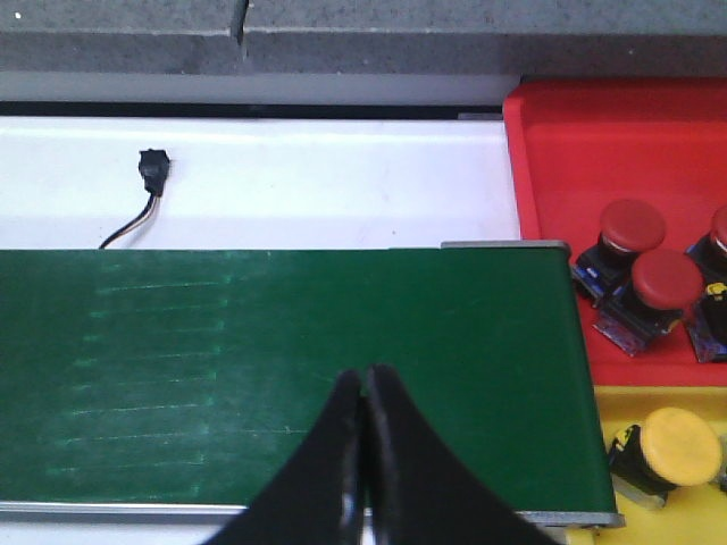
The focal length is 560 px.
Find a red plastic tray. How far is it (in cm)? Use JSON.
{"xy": [594, 142], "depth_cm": 46.8}
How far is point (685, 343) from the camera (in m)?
0.376
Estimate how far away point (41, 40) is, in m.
0.420
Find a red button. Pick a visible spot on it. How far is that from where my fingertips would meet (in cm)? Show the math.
Where the fingertips would meet: pixel (374, 412), depth ~ 11.7 cm
Red button: pixel (667, 278), depth ~ 31.7 cm
Forward = object depth - fingertip depth = 31.7 - 11.7 = 20.0 cm
Right of the fingertips ~ 17.0 cm
Down from the fingertips ~ -2.1 cm
Total distance = sqrt(forward**2 + right**2 + down**2) = sqrt(20.0**2 + 17.0**2 + (-2.1)**2) = 26.3 cm
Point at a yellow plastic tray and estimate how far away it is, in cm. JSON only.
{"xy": [693, 519], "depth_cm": 32.6}
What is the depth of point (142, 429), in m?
0.296
